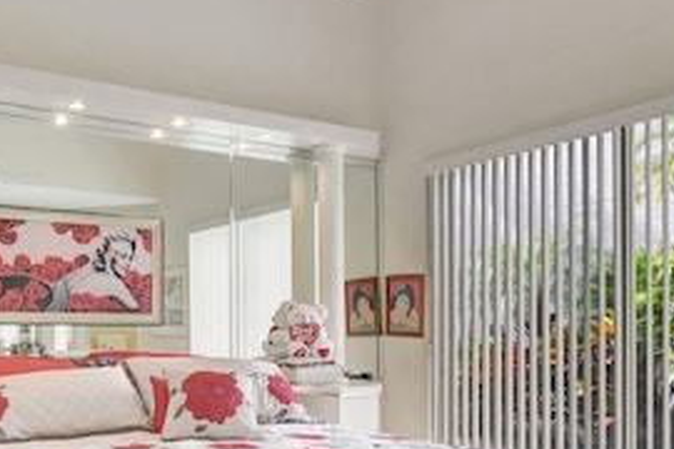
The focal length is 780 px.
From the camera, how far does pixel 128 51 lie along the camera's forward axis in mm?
4160

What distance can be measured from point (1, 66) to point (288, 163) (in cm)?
182

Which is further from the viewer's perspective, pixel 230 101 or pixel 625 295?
pixel 230 101

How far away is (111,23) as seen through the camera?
4.11 m

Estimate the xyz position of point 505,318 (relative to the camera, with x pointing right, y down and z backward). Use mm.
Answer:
(848, 505, -4255)

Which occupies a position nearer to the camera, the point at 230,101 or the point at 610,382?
the point at 610,382

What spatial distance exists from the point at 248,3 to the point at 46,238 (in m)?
1.88

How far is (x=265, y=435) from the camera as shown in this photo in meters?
2.92

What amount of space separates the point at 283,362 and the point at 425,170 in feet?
4.74

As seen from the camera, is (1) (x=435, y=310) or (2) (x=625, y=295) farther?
(1) (x=435, y=310)

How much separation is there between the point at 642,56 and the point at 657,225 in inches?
30.6

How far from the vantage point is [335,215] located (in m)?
4.74

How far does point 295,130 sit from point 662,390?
227 cm

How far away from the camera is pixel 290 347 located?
419 centimetres

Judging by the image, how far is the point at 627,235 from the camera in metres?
3.76

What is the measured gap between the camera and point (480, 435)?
4.32 meters

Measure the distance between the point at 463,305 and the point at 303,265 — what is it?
3.04 feet

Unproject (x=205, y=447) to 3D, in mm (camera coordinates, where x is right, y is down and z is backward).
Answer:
(-453, 777, -2606)

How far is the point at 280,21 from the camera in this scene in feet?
15.9

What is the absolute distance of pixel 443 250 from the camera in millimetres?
4674

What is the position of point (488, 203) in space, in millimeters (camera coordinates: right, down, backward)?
(770, -89, -4436)
